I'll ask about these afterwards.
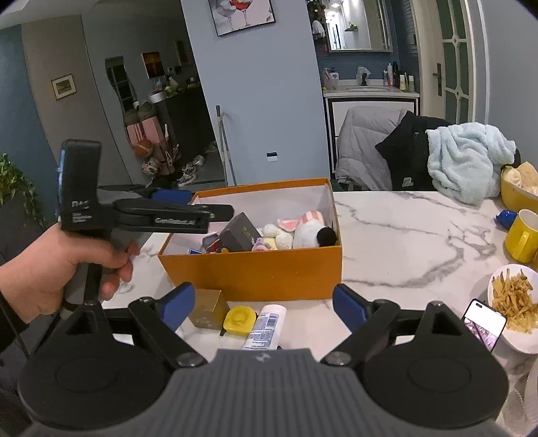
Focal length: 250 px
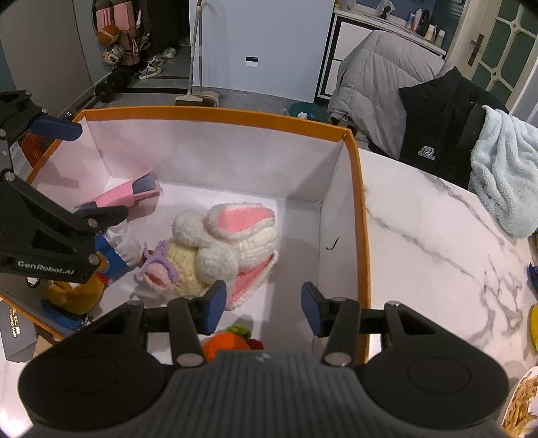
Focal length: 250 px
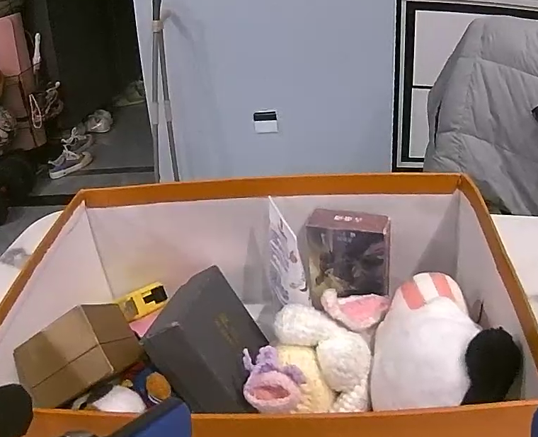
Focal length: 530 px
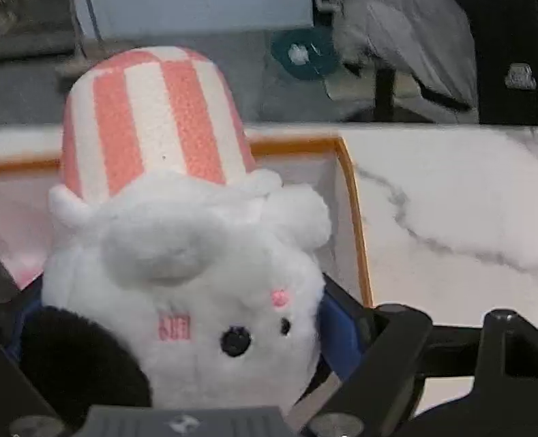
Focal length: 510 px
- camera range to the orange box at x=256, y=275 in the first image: 14 in
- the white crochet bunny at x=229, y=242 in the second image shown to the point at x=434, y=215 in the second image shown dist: 11 in
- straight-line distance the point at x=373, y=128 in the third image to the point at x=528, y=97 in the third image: 45 in
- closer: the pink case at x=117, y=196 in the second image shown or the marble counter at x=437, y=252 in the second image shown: The pink case
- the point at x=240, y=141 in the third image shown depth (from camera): 80 in
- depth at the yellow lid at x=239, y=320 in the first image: 14 in
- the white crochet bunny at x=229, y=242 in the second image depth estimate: 8 in
